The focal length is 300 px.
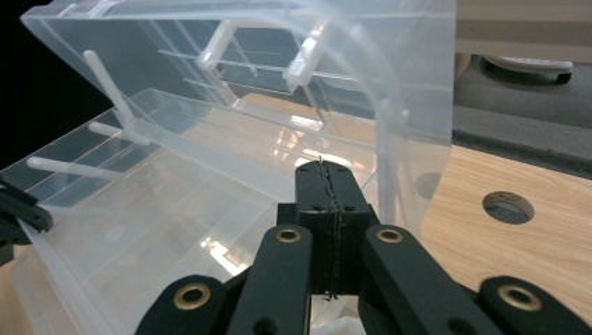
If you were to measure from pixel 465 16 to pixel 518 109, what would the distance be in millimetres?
533

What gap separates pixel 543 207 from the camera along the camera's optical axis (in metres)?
0.335

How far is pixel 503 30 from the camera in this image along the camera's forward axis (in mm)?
1093

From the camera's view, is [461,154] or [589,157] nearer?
[461,154]

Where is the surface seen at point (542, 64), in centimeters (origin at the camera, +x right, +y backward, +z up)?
(117.8, -143.6, 48.8)

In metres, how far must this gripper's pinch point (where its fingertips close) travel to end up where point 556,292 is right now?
0.293

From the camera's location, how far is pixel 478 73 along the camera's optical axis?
5.501 ft

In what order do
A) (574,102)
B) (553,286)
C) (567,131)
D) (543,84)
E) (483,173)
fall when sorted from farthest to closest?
(543,84) → (574,102) → (567,131) → (483,173) → (553,286)

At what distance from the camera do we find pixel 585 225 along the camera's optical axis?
310mm

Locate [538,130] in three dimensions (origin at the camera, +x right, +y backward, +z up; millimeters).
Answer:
(1016, -1260, 154)

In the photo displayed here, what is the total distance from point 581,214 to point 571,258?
0.064 m

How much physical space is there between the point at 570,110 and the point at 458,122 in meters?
0.437

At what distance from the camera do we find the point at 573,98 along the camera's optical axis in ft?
4.434

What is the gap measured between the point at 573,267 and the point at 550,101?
1.465 meters

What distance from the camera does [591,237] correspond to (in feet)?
0.981

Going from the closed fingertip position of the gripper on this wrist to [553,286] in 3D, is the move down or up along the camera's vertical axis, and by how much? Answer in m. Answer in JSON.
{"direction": "down", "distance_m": 0.102}

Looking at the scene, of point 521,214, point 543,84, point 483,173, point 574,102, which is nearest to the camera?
point 521,214

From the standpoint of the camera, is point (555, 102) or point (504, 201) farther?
point (555, 102)

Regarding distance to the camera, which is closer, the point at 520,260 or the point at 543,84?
the point at 520,260

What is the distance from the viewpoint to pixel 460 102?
1511mm

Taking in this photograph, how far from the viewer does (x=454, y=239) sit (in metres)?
0.327

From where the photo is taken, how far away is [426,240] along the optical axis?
0.333 m

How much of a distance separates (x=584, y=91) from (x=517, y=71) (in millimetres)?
314

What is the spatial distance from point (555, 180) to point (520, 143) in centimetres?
106.6

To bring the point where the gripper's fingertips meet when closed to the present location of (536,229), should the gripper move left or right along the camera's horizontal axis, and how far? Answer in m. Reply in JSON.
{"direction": "right", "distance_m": 0.245}

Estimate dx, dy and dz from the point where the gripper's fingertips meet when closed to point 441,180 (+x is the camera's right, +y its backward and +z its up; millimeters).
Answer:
(181, -280, -11)

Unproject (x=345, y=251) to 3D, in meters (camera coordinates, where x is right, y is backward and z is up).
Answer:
(0.013, -0.080, -0.022)
